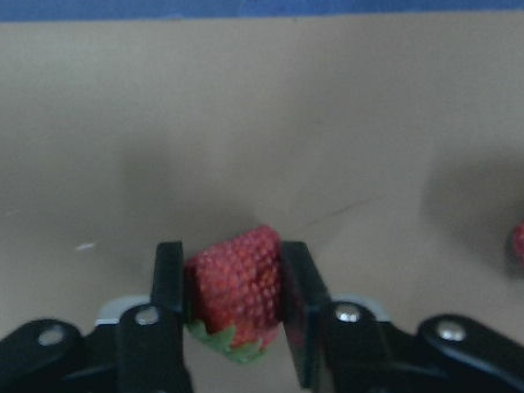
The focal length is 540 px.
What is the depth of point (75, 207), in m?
0.160
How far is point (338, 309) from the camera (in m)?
0.120
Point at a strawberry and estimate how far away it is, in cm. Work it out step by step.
Position in the image: (232, 278)
Opposite edges: (232, 239), (232, 359)
Size in pixels = 359 − 239 = 120 px
True size ≈ 3.2 cm
Distance from the camera = focal length × true size / size in pixels = 540 × 3.2 / 120 = 14.4 cm
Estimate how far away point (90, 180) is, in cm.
15.7
